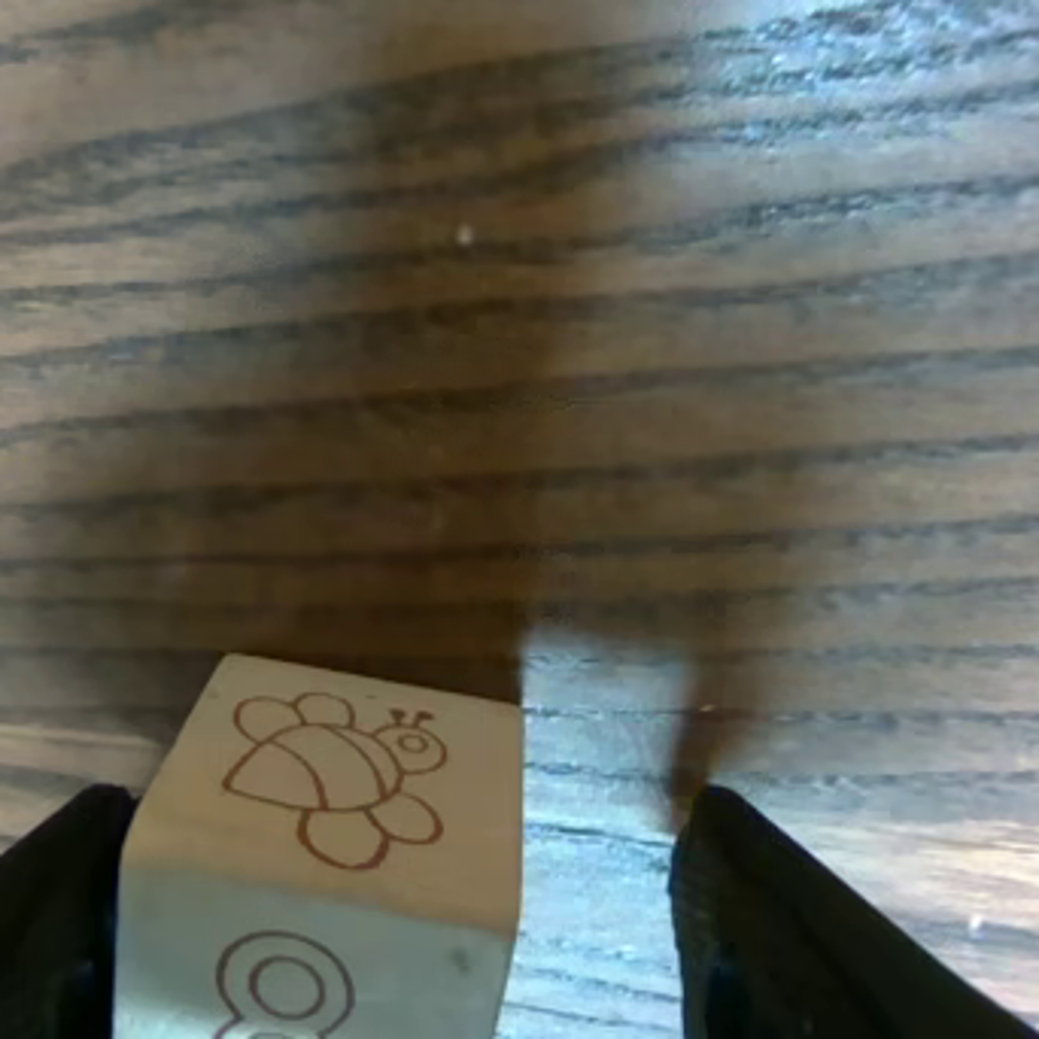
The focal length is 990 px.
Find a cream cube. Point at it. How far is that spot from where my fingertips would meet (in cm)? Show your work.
Where the fingertips would meet: pixel (374, 844), depth ≈ 9.5 cm
Cream cube: pixel (323, 852), depth ≈ 7.7 cm
Ahead = object depth − fingertip depth = 7.7 − 9.5 = -1.8 cm
Right of the fingertips ≈ -0.4 cm
Down from the fingertips ≈ -0.6 cm
Total distance = √(ahead² + right² + down²) = √((-1.8)² + (-0.4)² + (-0.6)²) = 1.9 cm
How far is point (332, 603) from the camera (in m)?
0.099
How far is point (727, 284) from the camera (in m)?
0.083
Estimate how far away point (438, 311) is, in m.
0.088
